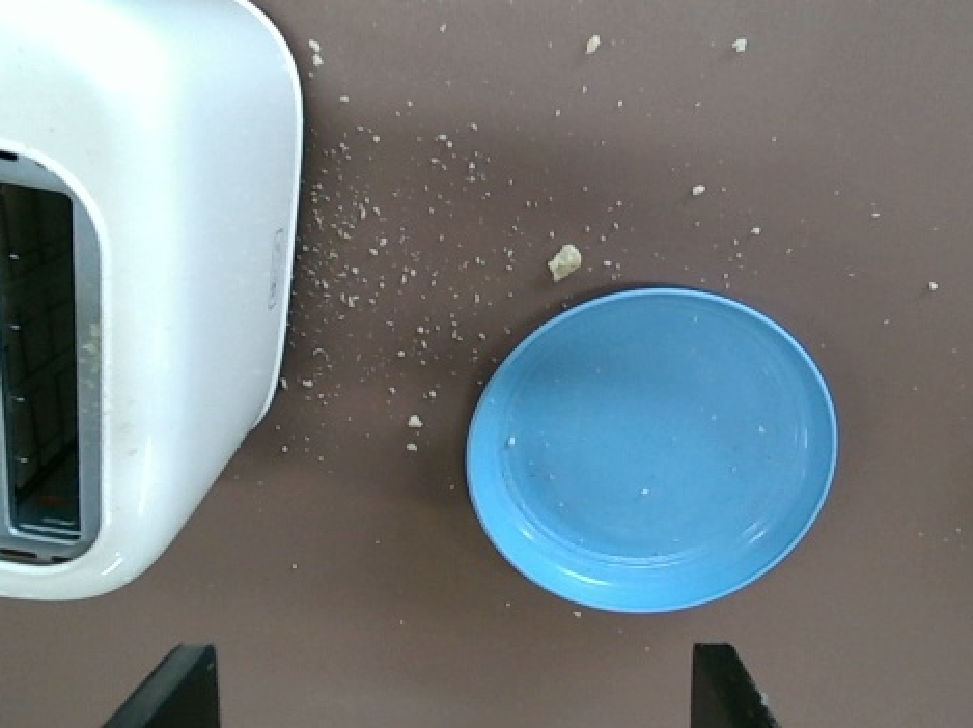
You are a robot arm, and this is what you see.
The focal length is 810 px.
[request] To drag the white toaster toward the middle of the image, which side of it do you hold, right or left?
[reply] Right.
[request] Suppose the gripper grabbed at its current spot and missed the white toaster; from the camera's view, was the white toaster to the right or left of the miss?
[reply] Left.
